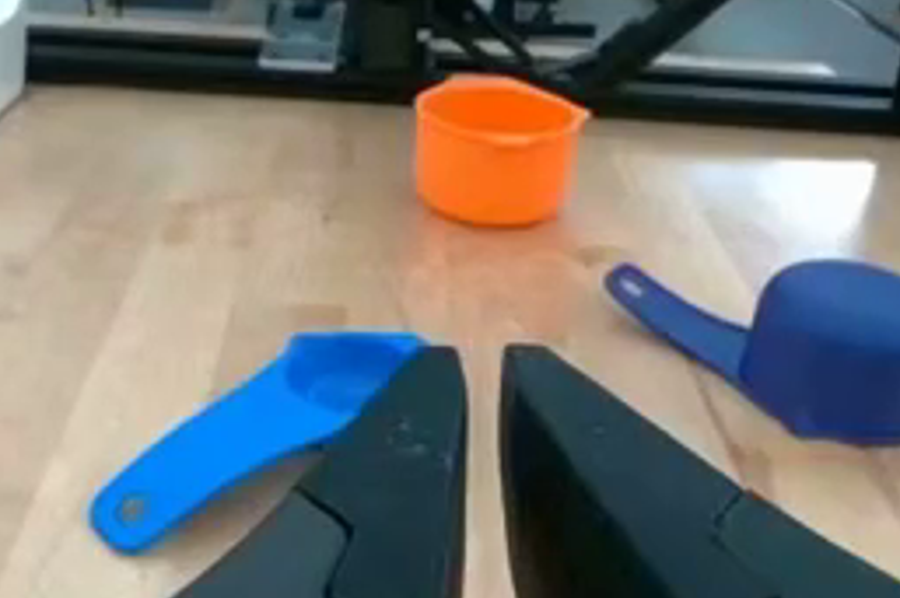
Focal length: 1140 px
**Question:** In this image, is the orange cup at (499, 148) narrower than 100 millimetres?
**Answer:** Yes.

